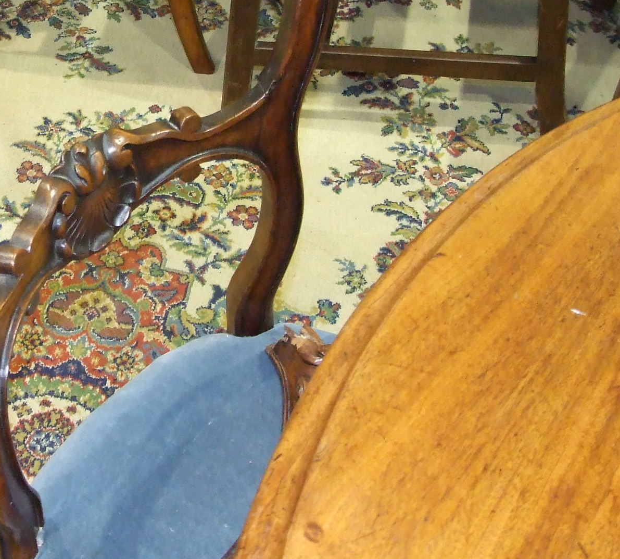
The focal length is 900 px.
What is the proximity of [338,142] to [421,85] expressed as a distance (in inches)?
10.0

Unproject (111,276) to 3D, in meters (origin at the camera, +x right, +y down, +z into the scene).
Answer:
(-0.31, 0.00, 1.39)

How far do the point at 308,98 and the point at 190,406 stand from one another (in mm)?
1075

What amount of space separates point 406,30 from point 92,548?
1.45 meters

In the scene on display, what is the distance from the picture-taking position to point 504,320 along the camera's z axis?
54 centimetres

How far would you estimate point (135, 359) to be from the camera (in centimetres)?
130

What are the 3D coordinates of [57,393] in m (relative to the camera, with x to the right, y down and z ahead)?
(-0.35, 0.16, 1.26)

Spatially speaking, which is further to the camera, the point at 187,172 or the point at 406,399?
the point at 187,172

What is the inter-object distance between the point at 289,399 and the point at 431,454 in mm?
262

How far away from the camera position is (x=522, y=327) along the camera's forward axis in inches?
21.2

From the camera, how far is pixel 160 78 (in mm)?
1702

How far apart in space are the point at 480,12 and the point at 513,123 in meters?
0.35

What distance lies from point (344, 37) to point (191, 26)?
0.34 metres

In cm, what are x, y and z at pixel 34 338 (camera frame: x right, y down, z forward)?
(-40, 9, 131)

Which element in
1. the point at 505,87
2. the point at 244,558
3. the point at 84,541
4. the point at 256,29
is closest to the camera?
the point at 244,558

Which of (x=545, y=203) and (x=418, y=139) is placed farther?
(x=418, y=139)

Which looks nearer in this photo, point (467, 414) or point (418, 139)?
point (467, 414)

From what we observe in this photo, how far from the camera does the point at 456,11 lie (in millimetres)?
1910

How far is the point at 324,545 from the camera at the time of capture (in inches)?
17.3

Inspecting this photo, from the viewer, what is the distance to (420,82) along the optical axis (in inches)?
69.5

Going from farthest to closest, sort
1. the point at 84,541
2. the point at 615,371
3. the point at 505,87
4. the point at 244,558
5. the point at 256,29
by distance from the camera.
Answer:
the point at 505,87 → the point at 256,29 → the point at 84,541 → the point at 615,371 → the point at 244,558

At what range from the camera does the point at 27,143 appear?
1.57 m

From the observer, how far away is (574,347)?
53 cm
